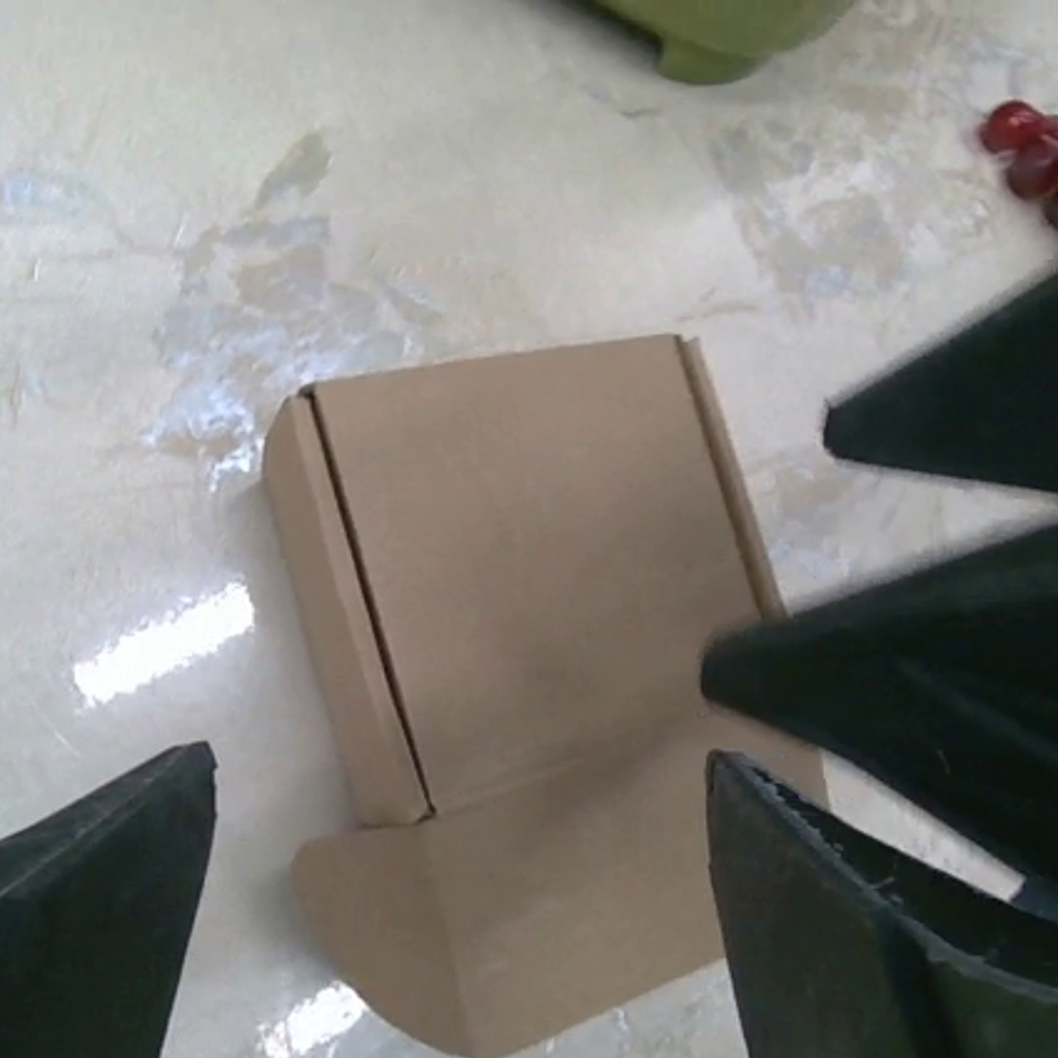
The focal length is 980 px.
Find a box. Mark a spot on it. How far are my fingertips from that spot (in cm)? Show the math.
Where the fingertips would meet: at (456, 767), depth: about 14.8 cm
Box: at (520, 535), depth: about 23.4 cm
Forward = object depth - fingertip depth = 23.4 - 14.8 = 8.6 cm
Right of the fingertips: about 1.1 cm
Down from the fingertips: about -4.2 cm
Straight-line distance = sqrt(forward^2 + right^2 + down^2) = sqrt(8.6^2 + 1.1^2 + (-4.2)^2) = 9.6 cm
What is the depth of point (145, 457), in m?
0.265
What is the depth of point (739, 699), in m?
0.160
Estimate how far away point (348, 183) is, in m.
0.304
